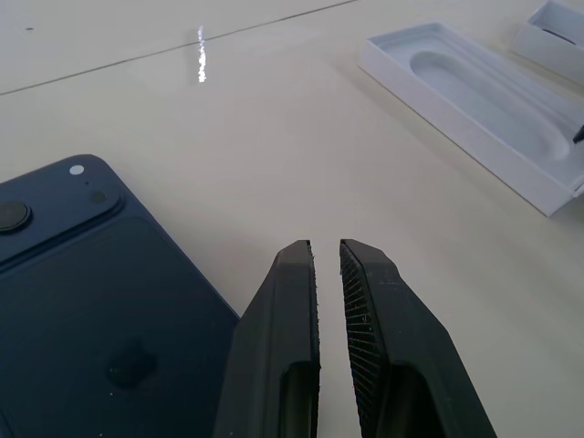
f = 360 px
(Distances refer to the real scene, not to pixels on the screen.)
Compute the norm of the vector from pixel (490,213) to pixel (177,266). Straight line: 0.179 m.
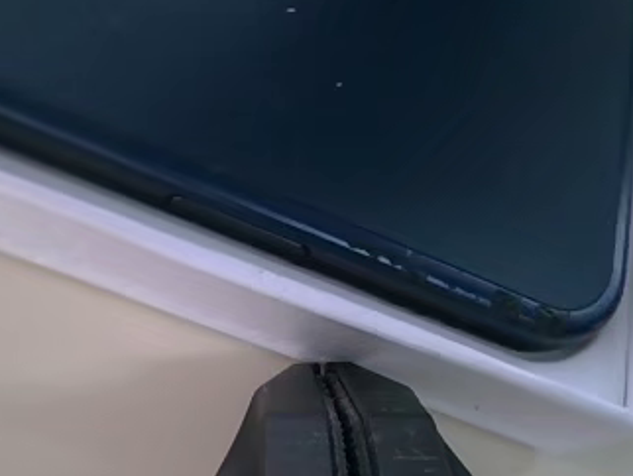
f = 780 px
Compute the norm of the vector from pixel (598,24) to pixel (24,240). Straight line: 0.095 m.
